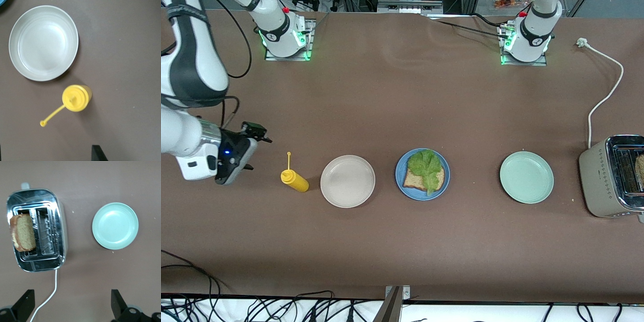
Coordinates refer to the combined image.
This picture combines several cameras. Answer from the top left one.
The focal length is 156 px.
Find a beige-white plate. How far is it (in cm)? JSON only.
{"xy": [43, 43], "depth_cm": 42.8}
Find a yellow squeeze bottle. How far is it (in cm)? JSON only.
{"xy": [76, 97], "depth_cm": 26.3}
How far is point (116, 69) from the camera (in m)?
0.385
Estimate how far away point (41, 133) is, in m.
0.448
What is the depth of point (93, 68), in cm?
40.0
